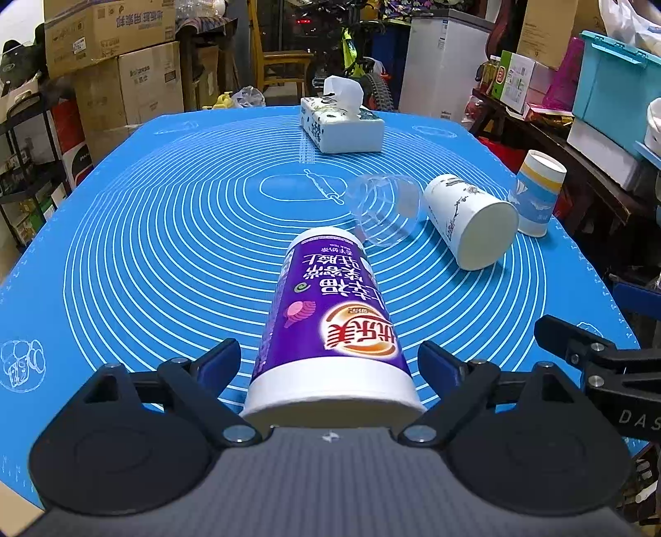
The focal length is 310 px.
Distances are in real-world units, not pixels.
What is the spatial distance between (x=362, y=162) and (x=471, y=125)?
3.593ft

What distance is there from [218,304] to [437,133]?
0.50 m

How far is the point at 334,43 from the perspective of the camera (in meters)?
1.24

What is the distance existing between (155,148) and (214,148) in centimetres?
11.4

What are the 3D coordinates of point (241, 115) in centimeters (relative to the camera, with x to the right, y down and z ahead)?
(-17.0, -29.3, 52.0)

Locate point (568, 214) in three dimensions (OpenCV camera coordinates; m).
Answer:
(0.628, -0.145, 0.627)

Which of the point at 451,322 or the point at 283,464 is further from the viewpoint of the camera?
the point at 451,322

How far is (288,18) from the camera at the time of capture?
221.6cm

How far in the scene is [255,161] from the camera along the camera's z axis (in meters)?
0.37

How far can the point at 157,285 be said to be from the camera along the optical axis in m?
0.21

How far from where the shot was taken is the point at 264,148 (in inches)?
15.93

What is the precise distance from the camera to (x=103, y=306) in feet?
0.64

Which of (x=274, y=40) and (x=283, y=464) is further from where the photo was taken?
(x=274, y=40)

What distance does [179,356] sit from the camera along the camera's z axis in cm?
17.5

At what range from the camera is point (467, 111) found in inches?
47.23

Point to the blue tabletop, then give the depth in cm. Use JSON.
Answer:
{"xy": [165, 248], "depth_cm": 24.6}

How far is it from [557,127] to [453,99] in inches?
27.15

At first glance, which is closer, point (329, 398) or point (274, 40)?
point (329, 398)
